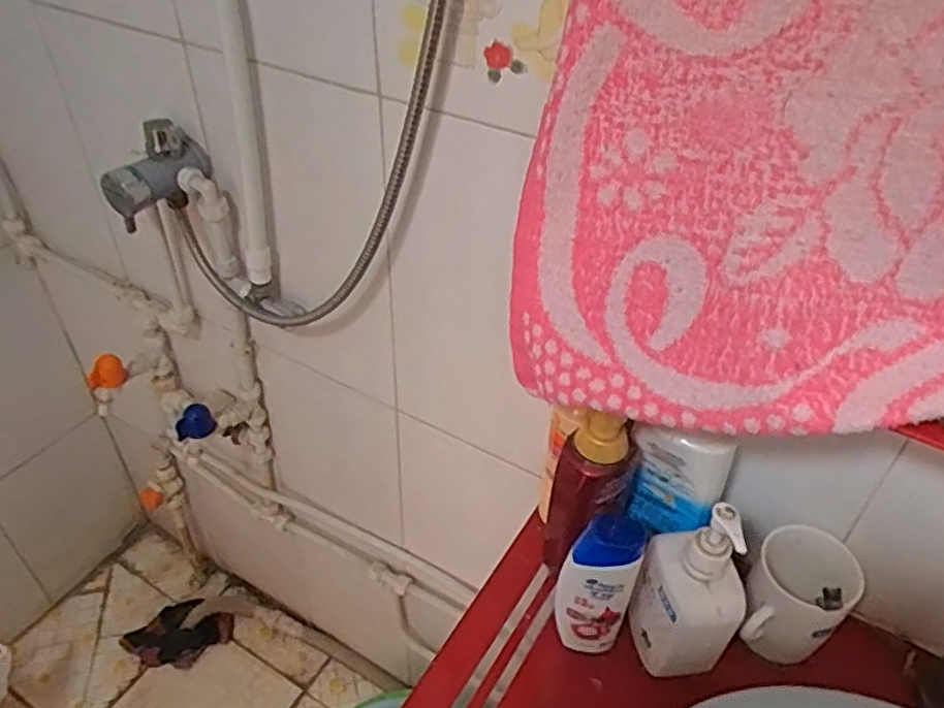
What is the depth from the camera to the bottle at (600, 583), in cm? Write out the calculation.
Opposite edges: (620, 513), (574, 651)
Actual span parallel to the image plane ≈ 12.4 cm
Span in pixels = √((620 - 574)² + (651 - 513)²) = 145 px
Focal length ≈ 710 px
Depth = focal length × actual span / span in pixels = 710 × 12.4 / 145 = 60.7 cm
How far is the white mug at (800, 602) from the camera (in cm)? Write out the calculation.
Opposite edges: (838, 539), (747, 646)
Actual span parallel to the image plane ≈ 12.3 cm
Span in pixels = √((838 - 747)² + (646 - 539)²) = 140 px
Depth = focal length × actual span / span in pixels = 710 × 12.3 / 140 = 62.4 cm
